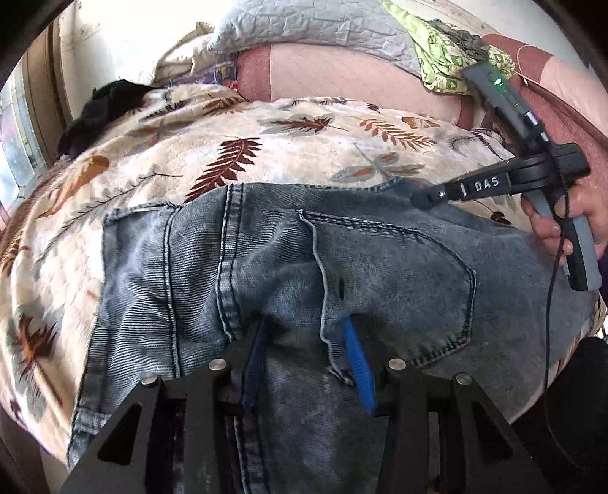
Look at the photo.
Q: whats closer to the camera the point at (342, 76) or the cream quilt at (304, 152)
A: the cream quilt
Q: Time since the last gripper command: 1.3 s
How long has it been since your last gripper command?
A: It has been 1.3 s since my last gripper command.
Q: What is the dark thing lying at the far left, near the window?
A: It is a crumpled piece of black cloth.
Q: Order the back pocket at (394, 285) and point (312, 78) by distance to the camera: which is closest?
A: the back pocket at (394, 285)
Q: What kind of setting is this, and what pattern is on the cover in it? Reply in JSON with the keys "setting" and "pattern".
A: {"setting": "indoor room with a fabric-covered piece of furniture", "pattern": "leaves"}
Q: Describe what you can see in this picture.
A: A pair of faded dark denim jeans is held up in front of two gripper jaws, with a leaf-patterned cover behind it and a hand holding a second device marked DAS on the right.
